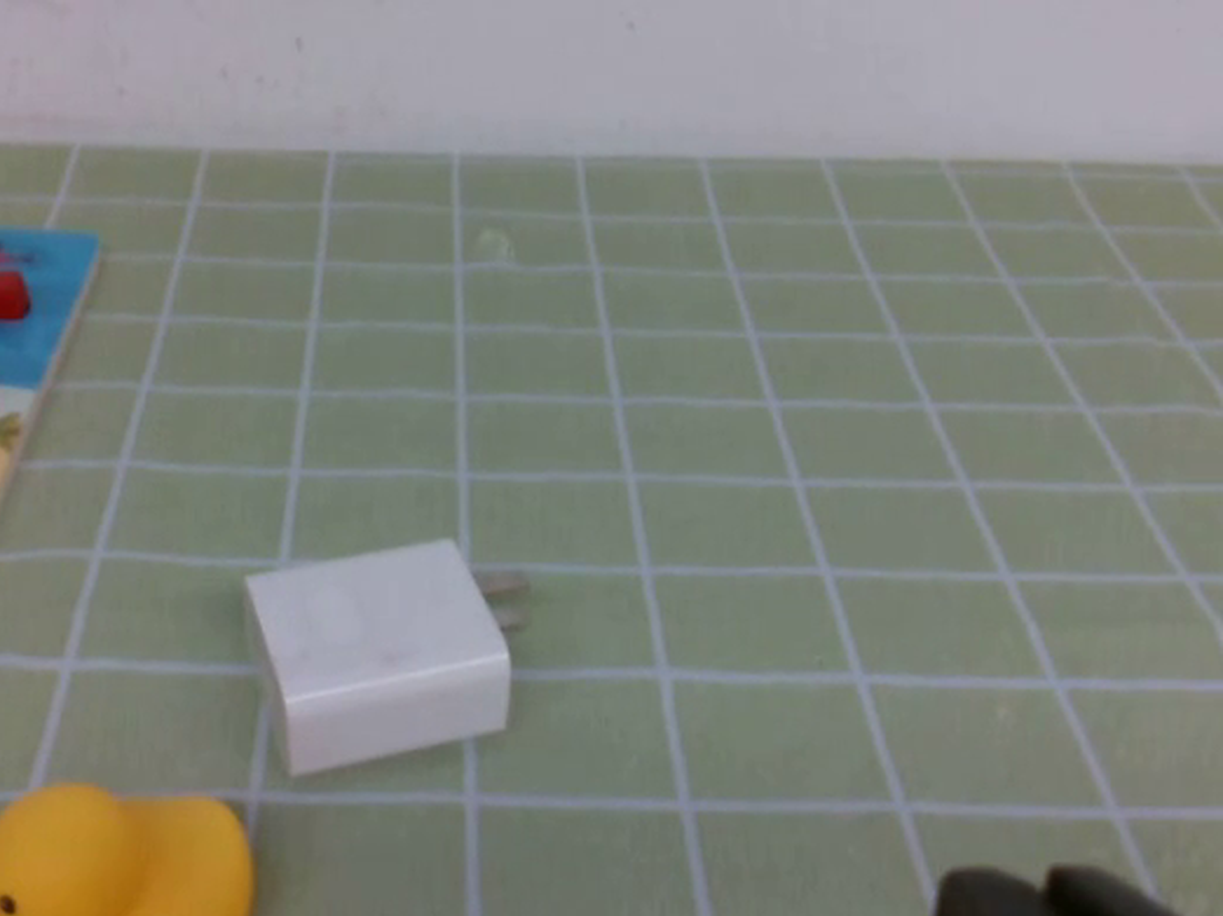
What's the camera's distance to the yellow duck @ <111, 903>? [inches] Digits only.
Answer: 10.8
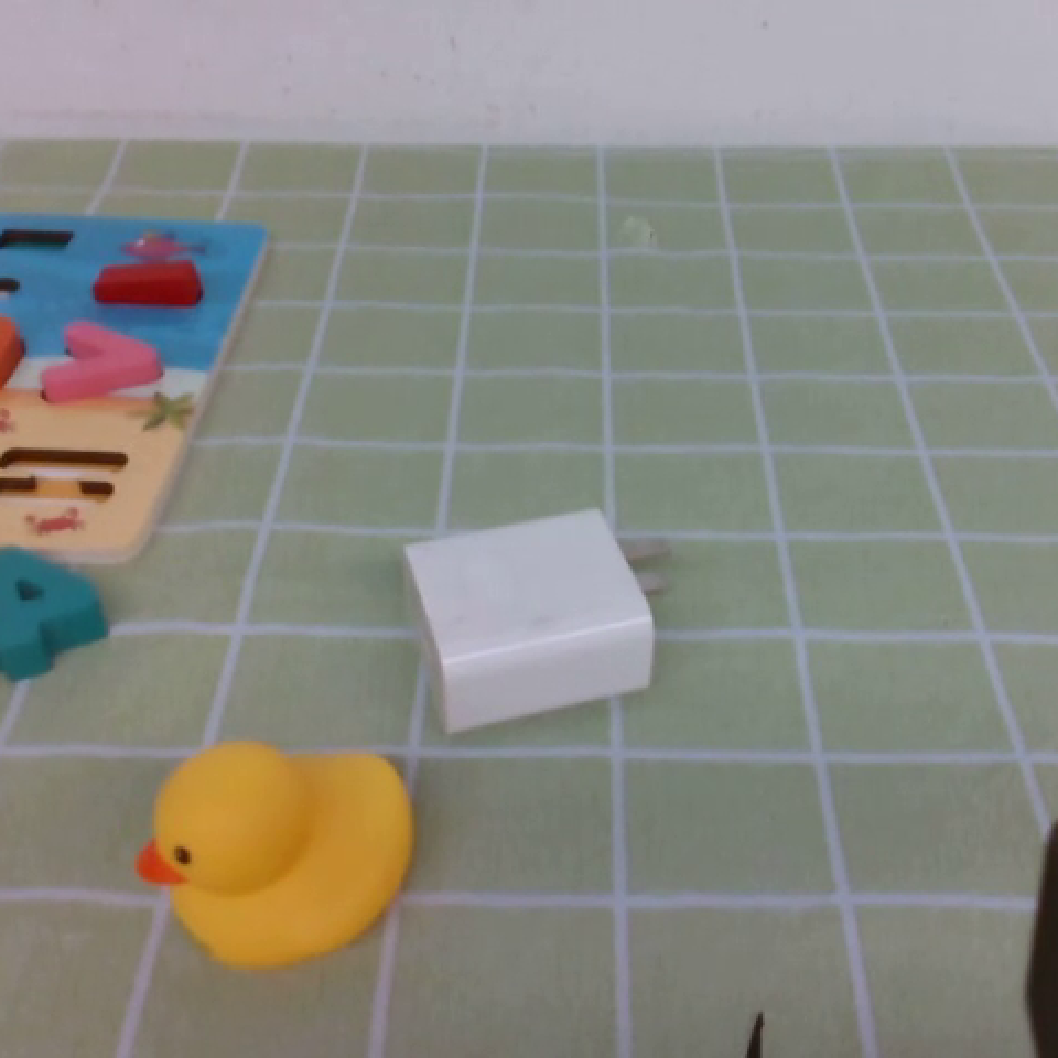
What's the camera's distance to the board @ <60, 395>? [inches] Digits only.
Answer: 16.9
